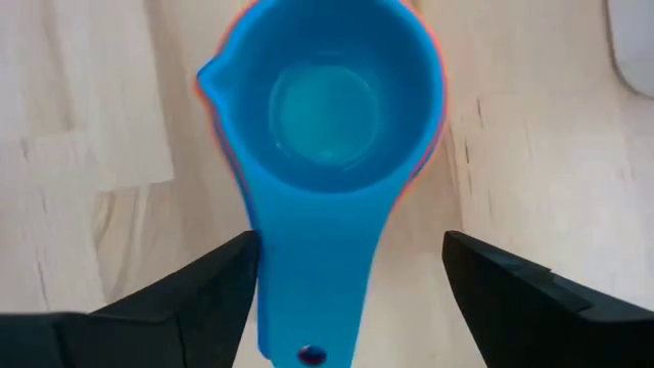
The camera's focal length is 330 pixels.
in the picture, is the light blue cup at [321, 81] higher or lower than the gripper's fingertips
Higher.
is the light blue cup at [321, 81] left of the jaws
Yes.
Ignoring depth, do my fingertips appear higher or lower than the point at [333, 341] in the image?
Higher.
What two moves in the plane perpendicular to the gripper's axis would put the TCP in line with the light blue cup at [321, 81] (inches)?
Left by 0.5in; up by 1.9in.
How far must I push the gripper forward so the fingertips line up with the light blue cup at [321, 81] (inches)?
1.6in.
